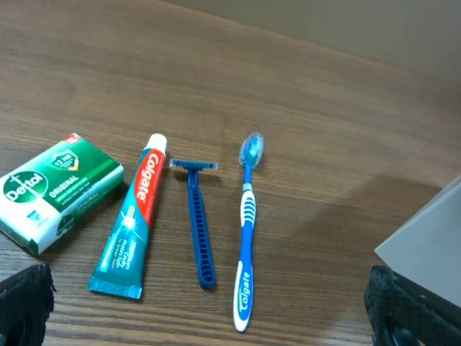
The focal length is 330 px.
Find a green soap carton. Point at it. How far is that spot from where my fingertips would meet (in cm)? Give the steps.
Where the fingertips would meet: pixel (207, 281), depth: about 9.5 cm
Green soap carton: pixel (32, 204), depth: about 21.3 cm
Ahead = object depth - fingertip depth = 21.3 - 9.5 = 11.8 cm
Right of the fingertips: about -11.6 cm
Down from the fingertips: about -0.8 cm
Straight-line distance = sqrt(ahead^2 + right^2 + down^2) = sqrt(11.8^2 + (-11.6)^2 + (-0.8)^2) = 16.6 cm
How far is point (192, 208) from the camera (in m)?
0.269
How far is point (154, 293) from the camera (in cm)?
22.5
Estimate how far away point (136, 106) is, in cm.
35.1
